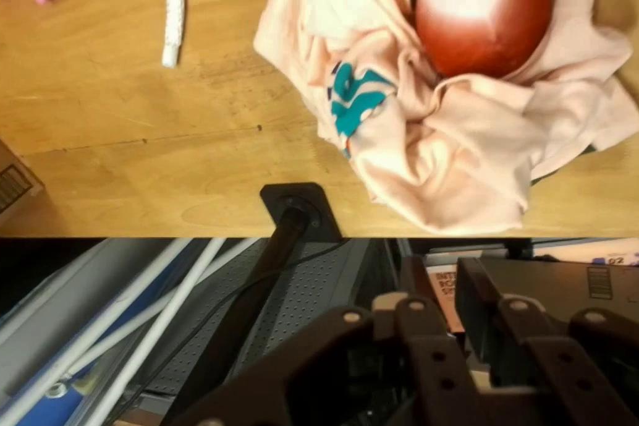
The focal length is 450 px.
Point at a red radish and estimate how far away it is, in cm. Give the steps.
Pixel: (487, 37)
Opposite edges: (419, 38), (542, 38)
Size in the image = 542 - 419 = 123 px
Actual size ≈ 7.2 cm
Depth = focal length × actual size / size in the image = 450 × 7.2 / 123 = 26.3 cm
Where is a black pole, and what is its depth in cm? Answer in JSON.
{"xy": [298, 213], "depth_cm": 48.9}
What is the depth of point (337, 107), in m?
0.294
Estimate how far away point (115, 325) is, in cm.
123.5
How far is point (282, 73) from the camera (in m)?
0.394
